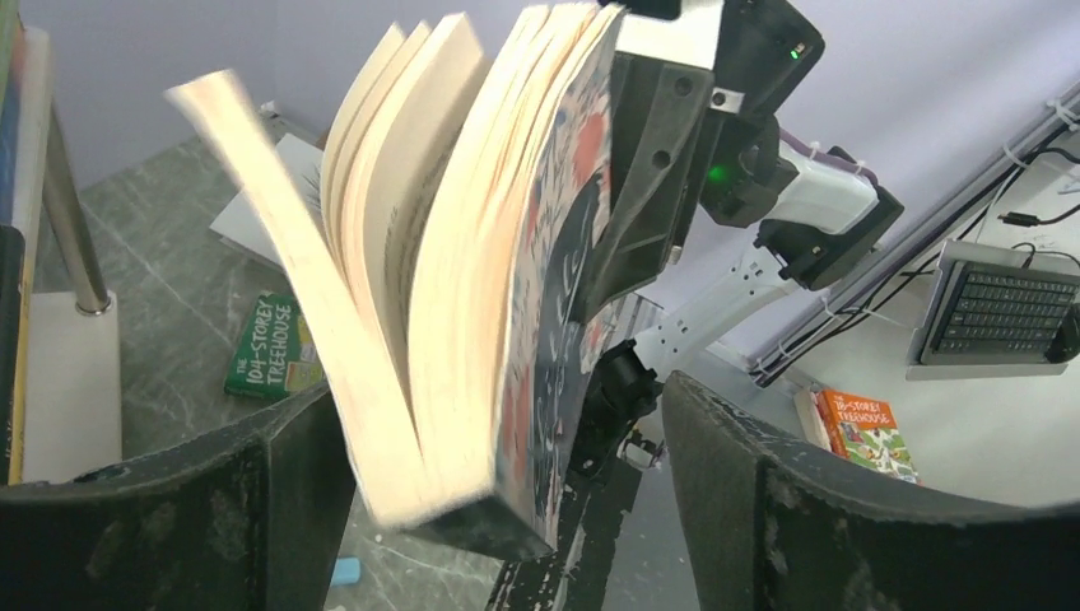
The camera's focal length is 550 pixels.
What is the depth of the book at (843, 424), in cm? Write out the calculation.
True span ≈ 18.3 cm
Edge pixels: (796, 408), (906, 445)
Span in the image = √((906 - 796)² + (445 - 408)²) = 116 px
Depth = focal length · true span / span in the image = 550 · 18.3 / 116 = 86.8 cm
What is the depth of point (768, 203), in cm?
37.9
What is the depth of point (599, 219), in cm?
21.9
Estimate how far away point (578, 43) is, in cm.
12.7
